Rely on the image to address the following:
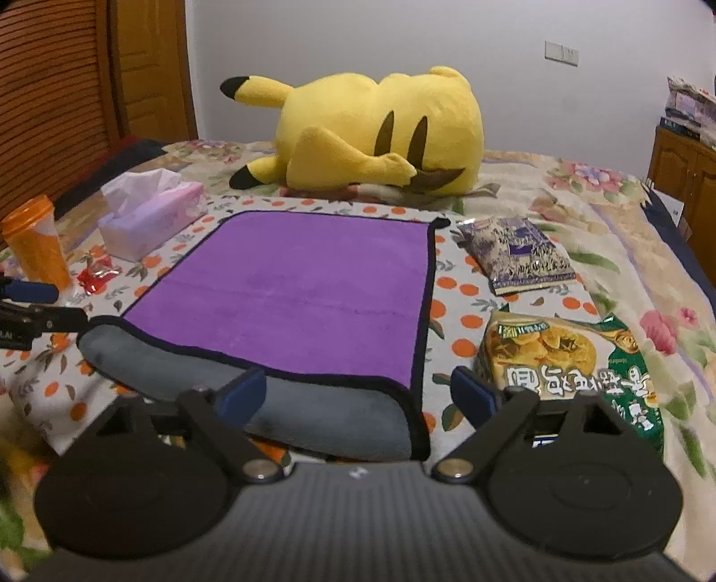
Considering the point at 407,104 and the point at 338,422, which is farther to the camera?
the point at 407,104

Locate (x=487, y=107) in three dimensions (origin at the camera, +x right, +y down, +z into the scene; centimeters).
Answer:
(60.3, -87.5, 130.0)

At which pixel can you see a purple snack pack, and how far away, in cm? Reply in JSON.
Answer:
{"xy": [519, 252], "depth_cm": 33.1}

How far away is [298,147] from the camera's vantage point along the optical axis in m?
0.481

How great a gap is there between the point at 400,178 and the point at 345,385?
38.8 centimetres

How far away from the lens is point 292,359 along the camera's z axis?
9.76 inches

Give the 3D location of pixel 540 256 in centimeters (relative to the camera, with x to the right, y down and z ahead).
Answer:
(20.4, -4.1, 33.3)

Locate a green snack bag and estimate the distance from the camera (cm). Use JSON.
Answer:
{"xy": [572, 366], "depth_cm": 18.9}

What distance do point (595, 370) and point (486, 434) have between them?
0.181 m

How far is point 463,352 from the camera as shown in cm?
25.4

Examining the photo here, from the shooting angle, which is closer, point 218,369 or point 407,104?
point 218,369

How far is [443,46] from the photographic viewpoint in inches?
46.32

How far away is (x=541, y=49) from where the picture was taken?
40.76 inches

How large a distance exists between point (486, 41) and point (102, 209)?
159.1 centimetres

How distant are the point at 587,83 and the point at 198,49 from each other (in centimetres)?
210.8

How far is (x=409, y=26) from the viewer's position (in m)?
1.152

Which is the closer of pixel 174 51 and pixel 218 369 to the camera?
pixel 218 369

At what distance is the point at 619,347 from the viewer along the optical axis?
195 millimetres

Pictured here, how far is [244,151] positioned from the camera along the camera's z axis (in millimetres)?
863
